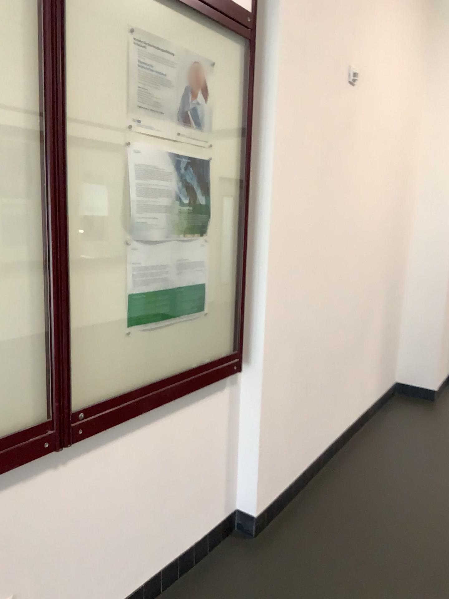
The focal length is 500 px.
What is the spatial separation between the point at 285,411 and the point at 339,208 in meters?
1.14

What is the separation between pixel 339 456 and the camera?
3.07 metres

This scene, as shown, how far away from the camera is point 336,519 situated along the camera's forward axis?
2.46 meters

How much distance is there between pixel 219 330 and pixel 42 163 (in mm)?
1015

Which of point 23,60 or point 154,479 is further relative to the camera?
point 154,479

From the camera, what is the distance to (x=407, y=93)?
3.60 metres

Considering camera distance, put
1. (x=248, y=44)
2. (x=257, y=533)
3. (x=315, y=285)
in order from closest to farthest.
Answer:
(x=248, y=44)
(x=257, y=533)
(x=315, y=285)

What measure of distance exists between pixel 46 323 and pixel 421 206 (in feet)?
11.3

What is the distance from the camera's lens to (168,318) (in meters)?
1.78

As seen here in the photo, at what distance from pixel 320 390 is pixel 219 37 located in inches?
74.5

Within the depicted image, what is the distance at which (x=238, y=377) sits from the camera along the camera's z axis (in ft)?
7.34

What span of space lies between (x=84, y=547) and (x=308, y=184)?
5.80ft

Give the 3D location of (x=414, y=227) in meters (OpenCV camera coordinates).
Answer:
(1.51, -0.57, 4.03)

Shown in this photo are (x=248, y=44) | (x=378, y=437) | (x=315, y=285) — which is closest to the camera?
(x=248, y=44)

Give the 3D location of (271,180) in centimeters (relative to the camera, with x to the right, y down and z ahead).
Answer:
(19, -49, 209)

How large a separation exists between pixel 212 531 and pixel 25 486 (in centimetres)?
109

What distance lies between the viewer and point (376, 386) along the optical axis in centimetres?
385

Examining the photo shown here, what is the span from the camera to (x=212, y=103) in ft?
6.02

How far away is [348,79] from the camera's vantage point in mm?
2646

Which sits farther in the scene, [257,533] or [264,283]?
[257,533]

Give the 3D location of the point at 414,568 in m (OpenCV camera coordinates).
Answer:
(0.80, 1.15, 2.15)

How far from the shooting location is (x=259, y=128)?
2.04 meters

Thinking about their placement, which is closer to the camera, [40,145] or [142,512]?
[40,145]
